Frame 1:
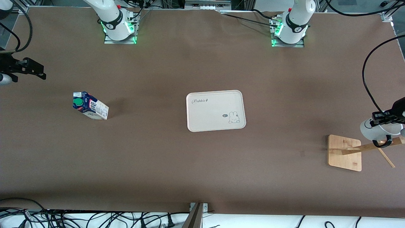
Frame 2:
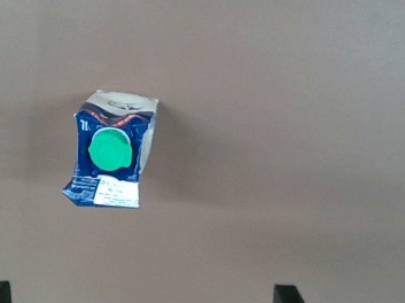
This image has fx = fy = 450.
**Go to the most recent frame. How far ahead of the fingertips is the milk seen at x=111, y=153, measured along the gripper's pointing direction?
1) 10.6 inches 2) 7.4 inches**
2

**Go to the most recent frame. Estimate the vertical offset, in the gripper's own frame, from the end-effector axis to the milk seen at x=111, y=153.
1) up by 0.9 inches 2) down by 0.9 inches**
1

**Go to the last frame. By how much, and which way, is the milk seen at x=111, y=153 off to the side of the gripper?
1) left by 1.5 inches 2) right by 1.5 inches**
1

